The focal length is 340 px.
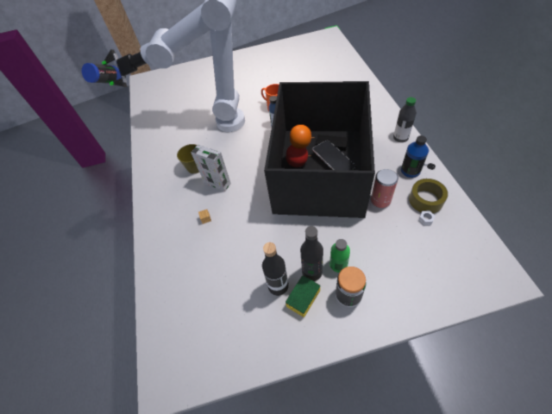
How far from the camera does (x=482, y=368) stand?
163.7cm

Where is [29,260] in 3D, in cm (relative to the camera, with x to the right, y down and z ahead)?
(-161.5, 34.8, 223.8)

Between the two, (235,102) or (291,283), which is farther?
(235,102)

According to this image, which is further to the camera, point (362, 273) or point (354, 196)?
point (354, 196)

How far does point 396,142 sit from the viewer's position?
125.9 cm

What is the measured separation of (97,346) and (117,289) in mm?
326

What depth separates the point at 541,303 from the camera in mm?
1782

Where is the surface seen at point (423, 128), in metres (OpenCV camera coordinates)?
(1.119, -0.597, 2.583)

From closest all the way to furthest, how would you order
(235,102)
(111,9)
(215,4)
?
(215,4)
(235,102)
(111,9)

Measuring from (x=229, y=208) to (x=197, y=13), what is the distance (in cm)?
61.0

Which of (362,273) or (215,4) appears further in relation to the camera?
(215,4)

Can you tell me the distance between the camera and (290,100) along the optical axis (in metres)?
1.222

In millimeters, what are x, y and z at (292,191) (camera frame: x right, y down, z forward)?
(50, -47, 1012)

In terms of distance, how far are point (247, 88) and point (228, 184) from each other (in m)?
0.561

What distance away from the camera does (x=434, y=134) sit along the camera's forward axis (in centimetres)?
253.2

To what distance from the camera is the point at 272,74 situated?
157.4cm

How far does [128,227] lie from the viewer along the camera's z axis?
2.314 meters

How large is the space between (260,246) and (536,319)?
1.598 m

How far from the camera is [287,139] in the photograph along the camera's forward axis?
1319 millimetres

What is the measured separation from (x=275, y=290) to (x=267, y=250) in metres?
0.191

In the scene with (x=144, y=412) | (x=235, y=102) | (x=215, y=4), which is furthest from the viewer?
(x=235, y=102)

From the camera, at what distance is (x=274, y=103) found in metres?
1.266

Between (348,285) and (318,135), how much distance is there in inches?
25.00
